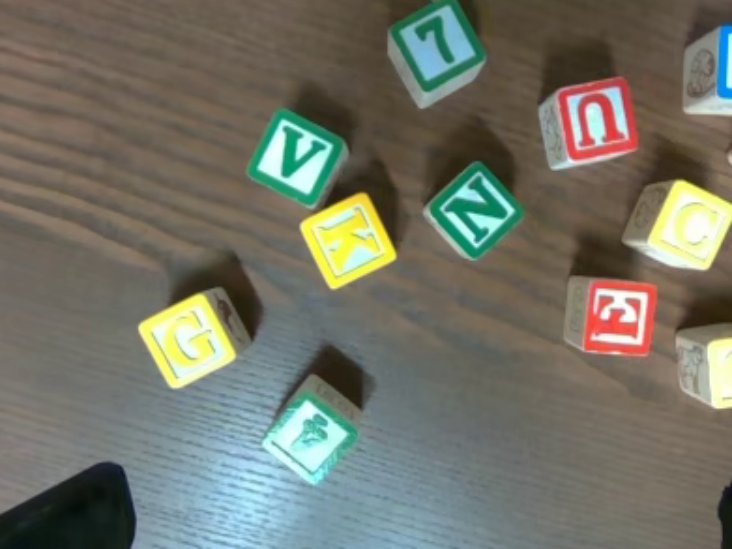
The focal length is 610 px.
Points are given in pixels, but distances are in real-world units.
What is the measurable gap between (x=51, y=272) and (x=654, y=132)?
278 millimetres

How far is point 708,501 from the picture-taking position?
278mm

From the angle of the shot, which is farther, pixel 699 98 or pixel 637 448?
pixel 637 448

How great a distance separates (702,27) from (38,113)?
29.9 centimetres

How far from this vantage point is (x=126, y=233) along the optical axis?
27.9cm

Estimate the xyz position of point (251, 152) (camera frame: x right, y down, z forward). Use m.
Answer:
(-0.050, -0.054, 0.275)

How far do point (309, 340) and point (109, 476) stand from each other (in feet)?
0.605

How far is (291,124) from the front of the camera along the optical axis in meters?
0.244

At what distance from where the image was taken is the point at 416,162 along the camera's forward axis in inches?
10.75

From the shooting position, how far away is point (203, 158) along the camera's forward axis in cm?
27.6

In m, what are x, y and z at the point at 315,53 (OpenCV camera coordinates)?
(-0.021, -0.097, 0.272)

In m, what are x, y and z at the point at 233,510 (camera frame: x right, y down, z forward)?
(-0.061, 0.109, 0.286)

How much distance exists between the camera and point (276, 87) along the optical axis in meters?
0.273

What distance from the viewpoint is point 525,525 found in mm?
281

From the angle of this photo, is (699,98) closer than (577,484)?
Yes

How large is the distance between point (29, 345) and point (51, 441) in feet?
0.145

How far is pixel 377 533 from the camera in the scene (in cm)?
28.4

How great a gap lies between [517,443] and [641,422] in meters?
0.060

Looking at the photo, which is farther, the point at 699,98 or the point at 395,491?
the point at 395,491

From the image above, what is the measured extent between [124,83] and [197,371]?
0.130 m

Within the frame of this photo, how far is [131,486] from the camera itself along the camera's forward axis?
11.26 inches
